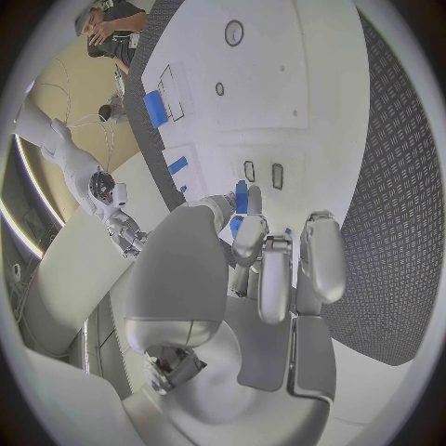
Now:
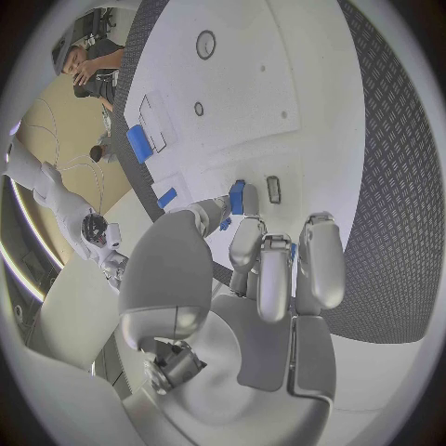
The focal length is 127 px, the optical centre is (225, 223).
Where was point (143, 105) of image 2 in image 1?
[165, 74]
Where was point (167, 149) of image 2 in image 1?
[184, 119]
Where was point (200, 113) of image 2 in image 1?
[220, 93]
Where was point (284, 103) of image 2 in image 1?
[297, 103]
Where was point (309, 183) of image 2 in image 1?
[310, 178]
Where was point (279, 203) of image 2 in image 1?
[280, 189]
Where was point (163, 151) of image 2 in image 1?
[179, 121]
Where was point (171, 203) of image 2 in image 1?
[181, 172]
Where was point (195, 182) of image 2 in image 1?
[207, 155]
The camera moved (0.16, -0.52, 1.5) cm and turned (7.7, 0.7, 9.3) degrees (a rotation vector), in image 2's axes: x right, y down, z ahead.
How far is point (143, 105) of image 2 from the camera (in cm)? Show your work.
Same point in image 1: (165, 74)
Lens distortion: too large to triangulate
Estimated depth ≈ 13.0 cm
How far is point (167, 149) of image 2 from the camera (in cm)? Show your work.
Same point in image 1: (184, 119)
Lens distortion: too large to triangulate
Estimated depth ≈ 18.3 cm
